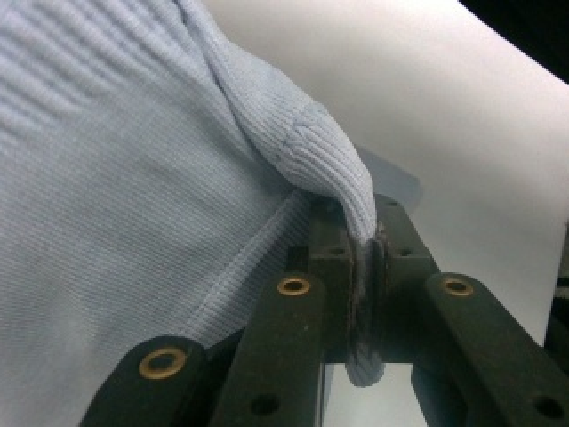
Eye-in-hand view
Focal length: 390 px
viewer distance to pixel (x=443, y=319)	6 centimetres
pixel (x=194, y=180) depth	14 centimetres
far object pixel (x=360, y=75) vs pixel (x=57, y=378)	pixel (x=360, y=75)
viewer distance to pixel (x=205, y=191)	14 centimetres
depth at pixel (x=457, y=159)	22 centimetres
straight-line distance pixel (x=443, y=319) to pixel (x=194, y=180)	10 centimetres
